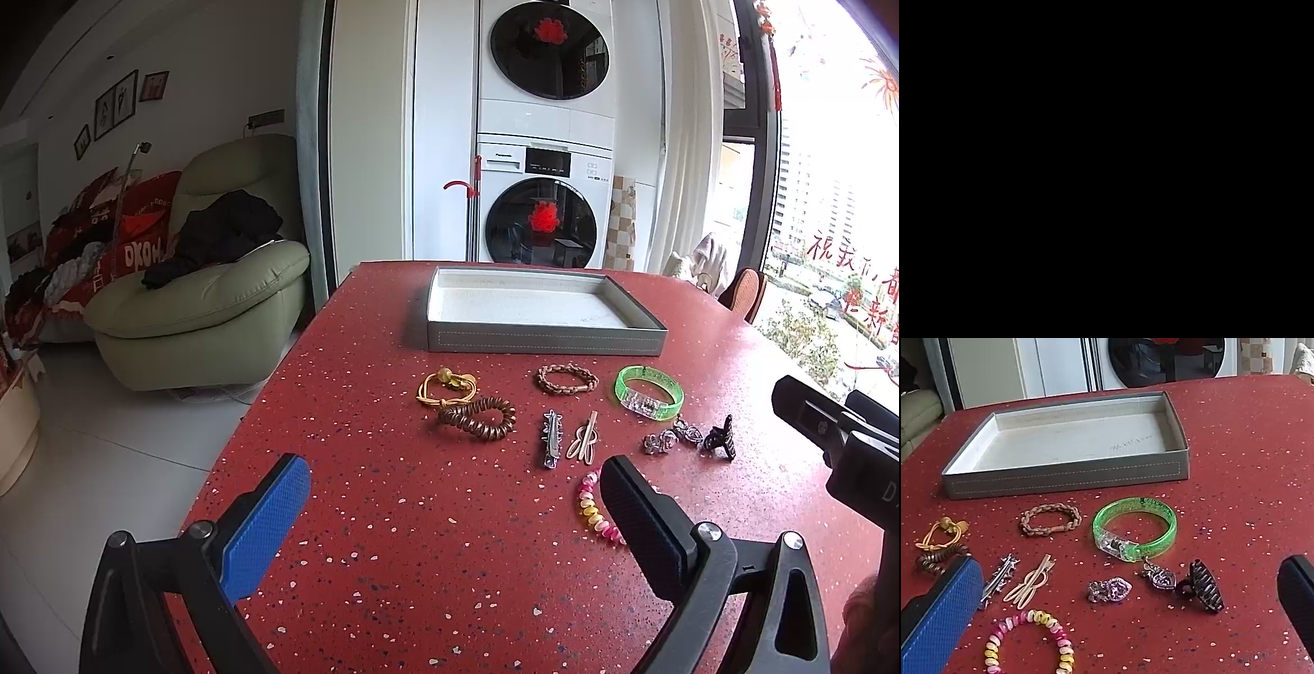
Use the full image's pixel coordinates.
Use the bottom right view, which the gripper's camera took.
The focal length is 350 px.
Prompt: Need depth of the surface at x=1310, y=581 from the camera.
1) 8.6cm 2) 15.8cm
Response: 1

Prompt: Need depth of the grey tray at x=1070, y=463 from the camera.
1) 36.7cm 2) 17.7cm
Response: 1

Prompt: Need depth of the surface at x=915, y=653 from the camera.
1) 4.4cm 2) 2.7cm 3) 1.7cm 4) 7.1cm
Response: 4

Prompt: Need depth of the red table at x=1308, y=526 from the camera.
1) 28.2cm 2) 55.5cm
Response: 1

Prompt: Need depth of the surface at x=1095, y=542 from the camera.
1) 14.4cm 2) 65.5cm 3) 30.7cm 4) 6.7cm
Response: 3

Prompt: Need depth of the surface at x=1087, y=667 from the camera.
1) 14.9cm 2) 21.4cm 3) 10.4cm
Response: 2

